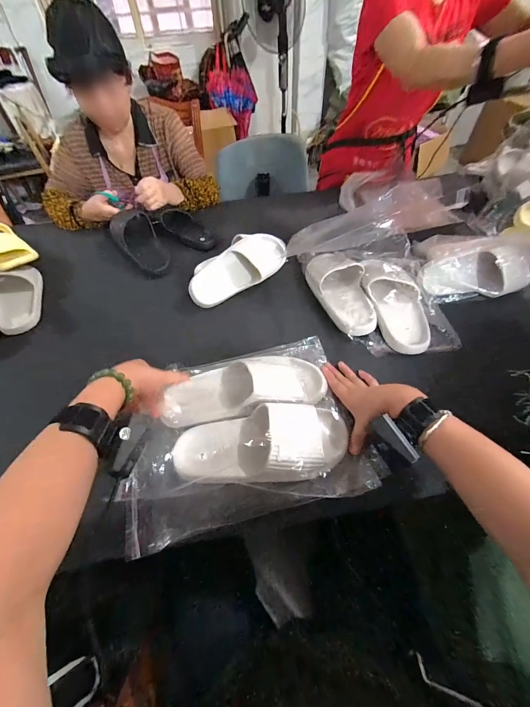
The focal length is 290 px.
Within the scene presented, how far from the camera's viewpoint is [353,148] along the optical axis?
935mm

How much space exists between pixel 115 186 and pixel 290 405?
1.025 metres

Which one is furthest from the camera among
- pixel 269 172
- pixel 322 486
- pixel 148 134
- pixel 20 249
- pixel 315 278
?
pixel 269 172

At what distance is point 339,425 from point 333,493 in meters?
0.106

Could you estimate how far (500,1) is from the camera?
722 millimetres

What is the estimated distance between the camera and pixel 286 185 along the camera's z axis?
59.80 inches

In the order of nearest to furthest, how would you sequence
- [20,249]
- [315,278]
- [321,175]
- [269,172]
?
1. [315,278]
2. [20,249]
3. [321,175]
4. [269,172]

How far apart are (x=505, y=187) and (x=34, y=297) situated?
128.2 centimetres

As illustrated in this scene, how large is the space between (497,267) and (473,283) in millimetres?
50

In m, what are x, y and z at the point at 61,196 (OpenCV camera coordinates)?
(-0.656, -0.507, 0.932)

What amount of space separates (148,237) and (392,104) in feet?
2.613

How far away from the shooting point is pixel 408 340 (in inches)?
22.65

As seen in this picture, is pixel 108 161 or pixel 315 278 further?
pixel 108 161

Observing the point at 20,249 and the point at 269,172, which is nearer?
the point at 20,249

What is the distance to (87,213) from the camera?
2.821 ft

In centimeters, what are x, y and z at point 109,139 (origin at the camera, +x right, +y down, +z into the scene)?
(-49.2, -67.9, 91.6)

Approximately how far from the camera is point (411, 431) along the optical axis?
378 mm

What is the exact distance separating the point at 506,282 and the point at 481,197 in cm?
38.7

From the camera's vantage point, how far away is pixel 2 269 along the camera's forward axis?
27.40 inches

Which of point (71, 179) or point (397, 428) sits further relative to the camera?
point (71, 179)

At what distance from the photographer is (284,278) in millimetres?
737

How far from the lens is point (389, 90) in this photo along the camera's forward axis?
79.4 cm

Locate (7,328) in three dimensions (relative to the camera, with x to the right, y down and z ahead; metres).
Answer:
(-0.569, -0.055, 0.638)
